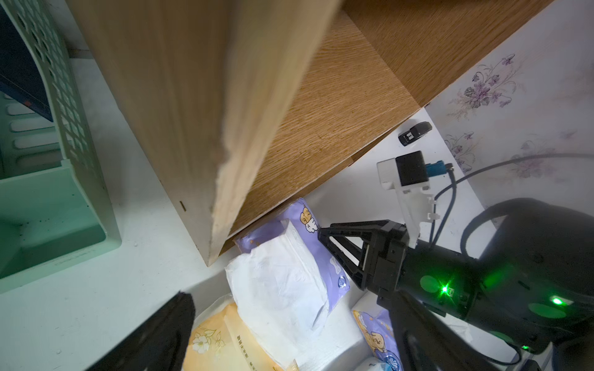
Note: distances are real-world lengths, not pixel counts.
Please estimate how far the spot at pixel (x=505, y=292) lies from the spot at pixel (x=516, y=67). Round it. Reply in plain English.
Roughly 65 centimetres in a straight line.

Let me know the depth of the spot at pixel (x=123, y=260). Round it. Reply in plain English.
25 centimetres, roughly.

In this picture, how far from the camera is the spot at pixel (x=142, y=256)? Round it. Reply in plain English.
It's roughly 26 centimetres from the lens.

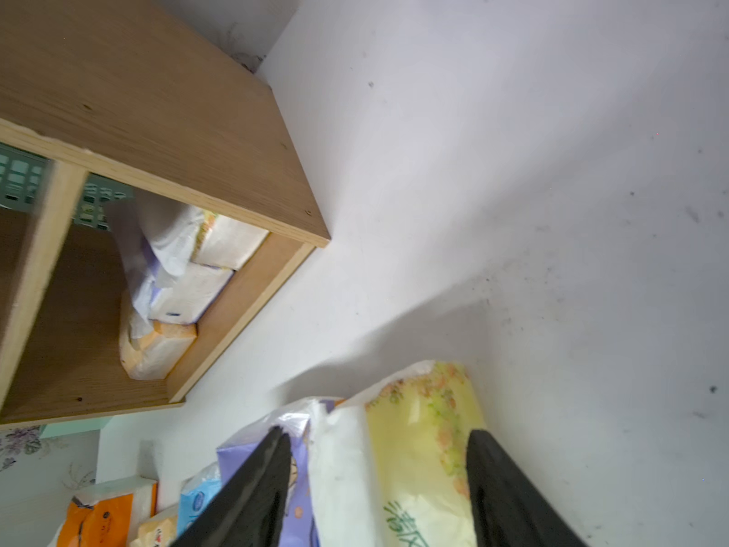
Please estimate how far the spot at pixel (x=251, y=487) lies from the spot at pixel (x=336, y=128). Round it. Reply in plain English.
Roughly 28 centimetres in a straight line.

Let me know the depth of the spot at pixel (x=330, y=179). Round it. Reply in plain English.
28 centimetres, roughly.

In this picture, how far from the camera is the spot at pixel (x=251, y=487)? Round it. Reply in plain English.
It's roughly 8 centimetres from the lens.

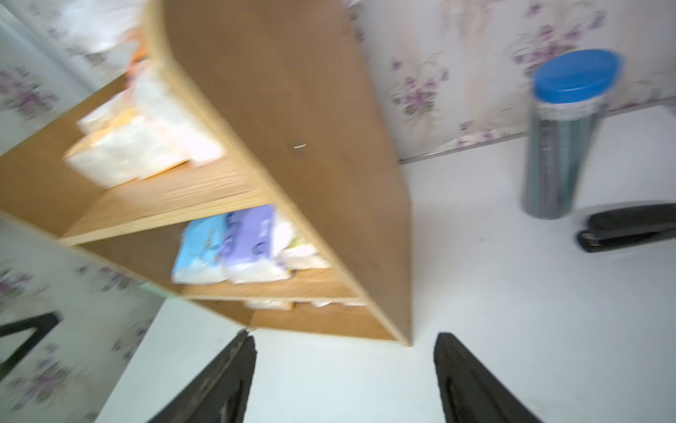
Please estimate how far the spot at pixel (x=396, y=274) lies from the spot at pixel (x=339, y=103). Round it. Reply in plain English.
Roughly 21 centimetres in a straight line.

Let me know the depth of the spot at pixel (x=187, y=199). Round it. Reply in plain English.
18 centimetres, roughly.

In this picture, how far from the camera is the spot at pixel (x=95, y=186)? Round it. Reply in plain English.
It's roughly 29 centimetres from the lens.

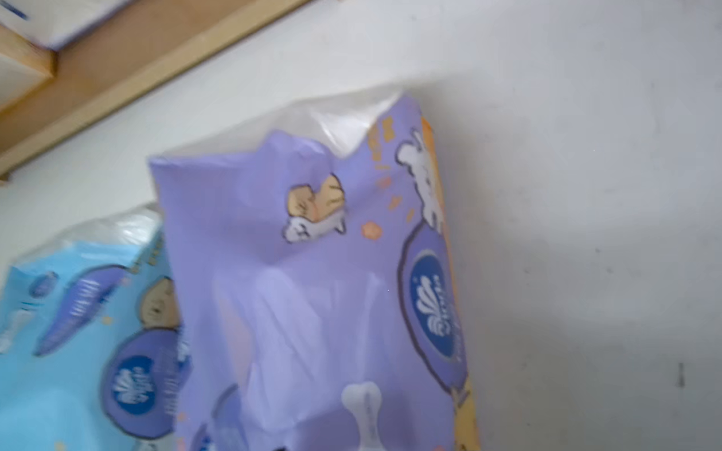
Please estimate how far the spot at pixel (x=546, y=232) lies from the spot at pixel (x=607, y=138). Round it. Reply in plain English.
Roughly 4 centimetres in a straight line.

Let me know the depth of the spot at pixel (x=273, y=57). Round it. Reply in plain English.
22 centimetres, roughly.

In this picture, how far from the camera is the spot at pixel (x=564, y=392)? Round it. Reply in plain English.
It's roughly 12 centimetres from the lens.

